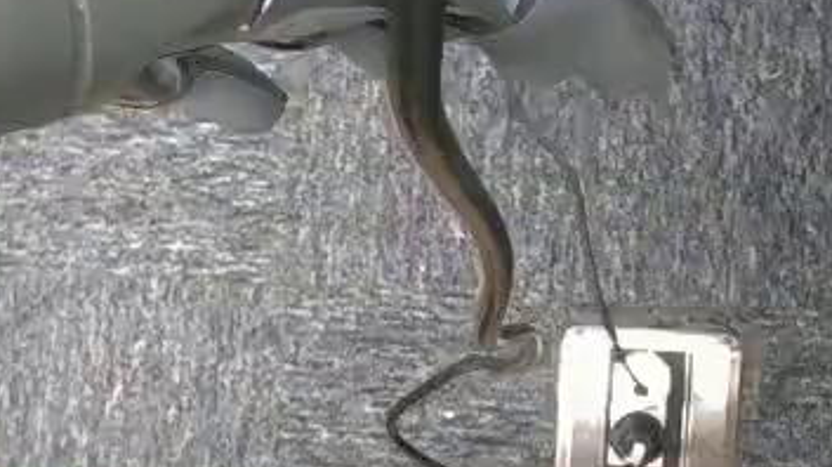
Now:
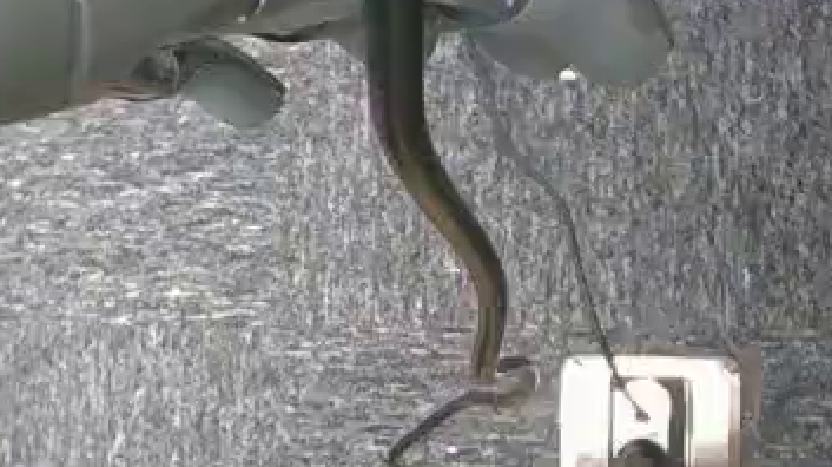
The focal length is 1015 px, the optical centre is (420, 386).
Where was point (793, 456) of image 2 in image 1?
[788, 436]
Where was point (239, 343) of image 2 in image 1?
[240, 299]
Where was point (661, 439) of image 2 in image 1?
[658, 413]
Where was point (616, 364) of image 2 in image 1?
[617, 336]
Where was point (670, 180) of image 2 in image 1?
[681, 153]
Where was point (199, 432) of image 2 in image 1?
[197, 387]
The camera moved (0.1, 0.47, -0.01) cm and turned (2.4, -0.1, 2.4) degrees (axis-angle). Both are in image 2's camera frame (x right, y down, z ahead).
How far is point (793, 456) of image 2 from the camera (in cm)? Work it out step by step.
Match in image 1: (788, 436)
Lens distortion: small
With the camera's turn undone = (788, 436) rotated by (-2.4, 0.1, -2.4) degrees = (794, 463)
Disparity in y = 463 - 456 = 7 px, too small to triangulate
Depth ≈ 65.9 cm
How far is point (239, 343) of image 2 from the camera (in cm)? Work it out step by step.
Match in image 1: (240, 299)
Lens distortion: small
With the camera's turn undone = (240, 299) rotated by (-2.4, 0.1, -2.4) degrees = (240, 349)
Disparity in y = 349 - 343 = 6 px, too small to triangulate
Depth ≈ 73.8 cm
